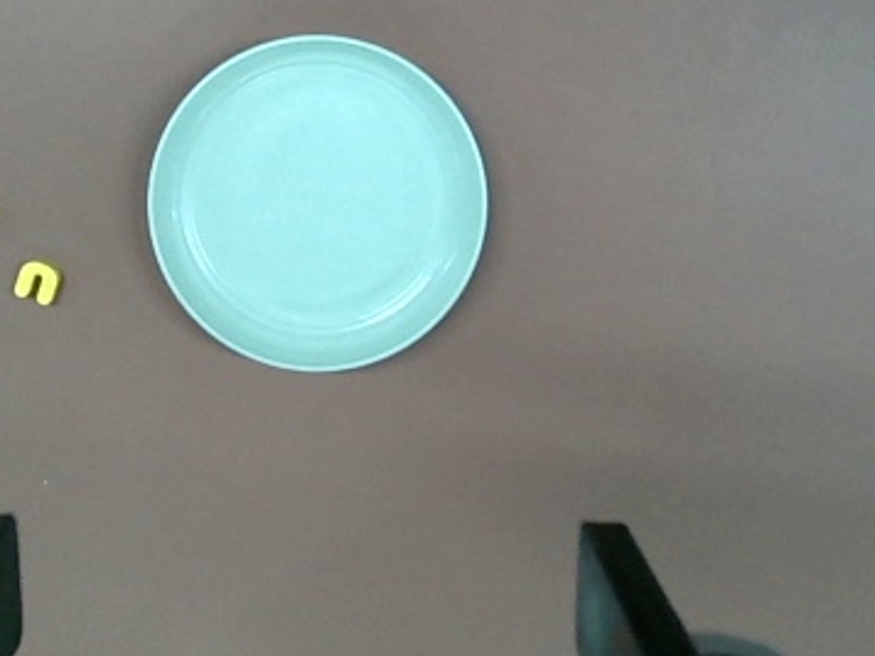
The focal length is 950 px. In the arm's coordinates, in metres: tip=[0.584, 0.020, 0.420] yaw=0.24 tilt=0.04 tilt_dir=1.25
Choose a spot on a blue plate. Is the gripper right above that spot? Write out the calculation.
Blue plate: pixel (318, 205)
Going straight down, the gripper lands at: (333, 235)
Error right in the picture ≈ -0.009 m
Error up in the picture ≈ 0.018 m
Picture right, in the arm's axes = (cos(yaw), sin(yaw)) = (cos(0.24), sin(0.24)) = (0.971, 0.238)
Picture up, in the arm's axes = (-sin(yaw), cos(yaw)) = (-0.238, 0.971)
Move = error right * picture right + error up * picture up = -0.009 * (0.971, 0.238) + 0.018 * (-0.238, 0.971) = (-0.013, 0.015) m
Target = tip + move = (0.584, 0.020) + (-0.013, 0.015) = (0.571, 0.035) m
Distance to move = sqrt((-0.013)^2 + 0.015^2) = 0.01985 m
Lined up (within 0.02 m)? 0.01985 < 0.02, so yes
